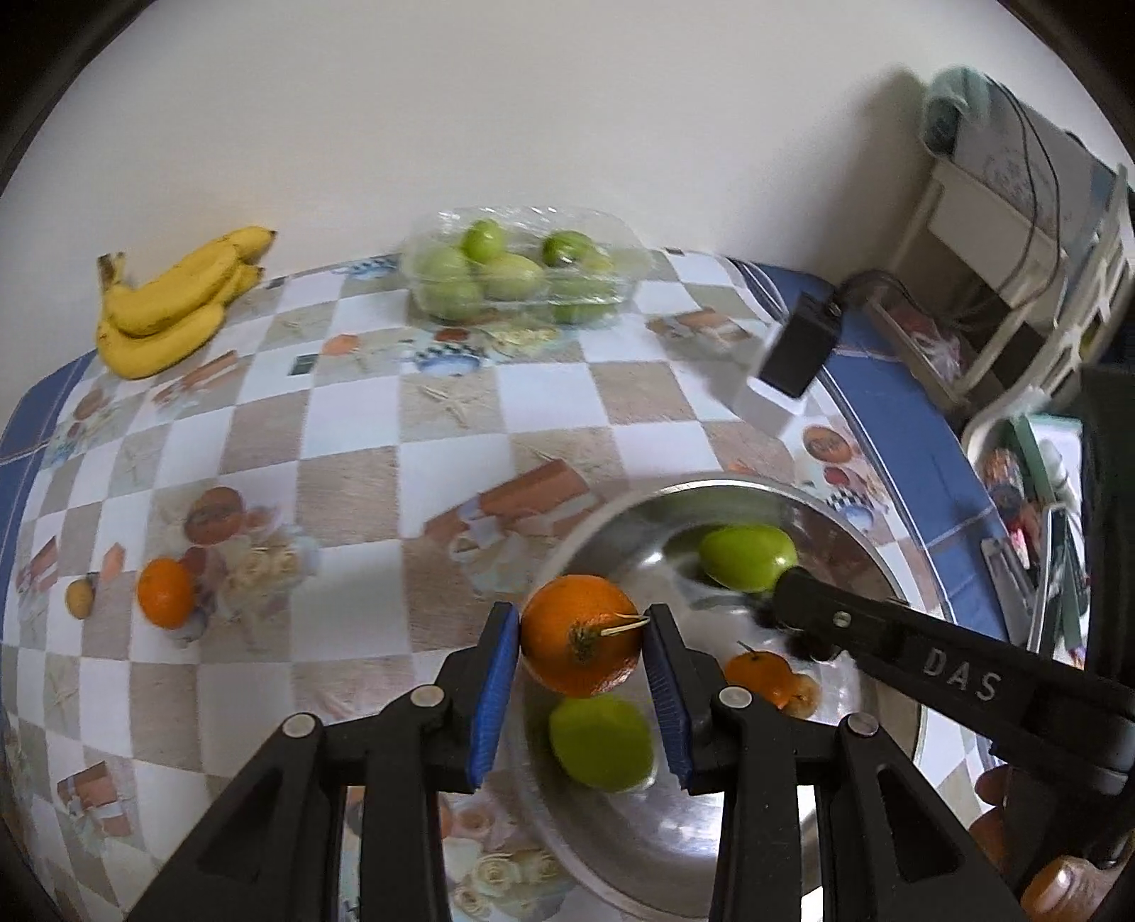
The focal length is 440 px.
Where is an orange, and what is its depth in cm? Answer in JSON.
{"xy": [581, 638], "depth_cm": 11.2}
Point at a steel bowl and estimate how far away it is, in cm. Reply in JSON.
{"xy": [644, 846], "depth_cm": 15.2}
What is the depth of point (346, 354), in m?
0.280
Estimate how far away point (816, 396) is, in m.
0.336
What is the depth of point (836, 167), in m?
0.345
